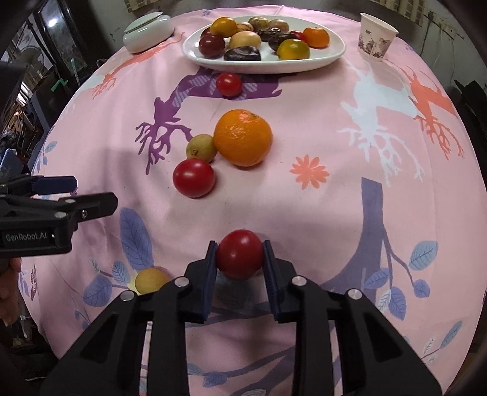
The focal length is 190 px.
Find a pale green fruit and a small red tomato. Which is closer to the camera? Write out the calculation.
Pale green fruit: at (200, 147), depth ≈ 14.4 cm
Small red tomato: at (240, 250), depth ≈ 10.4 cm
Depths: 10.4 < 14.4
Answer: small red tomato
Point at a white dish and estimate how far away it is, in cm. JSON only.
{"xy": [320, 59], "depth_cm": 15.5}
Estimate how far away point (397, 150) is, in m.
0.141
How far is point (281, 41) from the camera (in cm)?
18.0
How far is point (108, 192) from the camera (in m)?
0.118
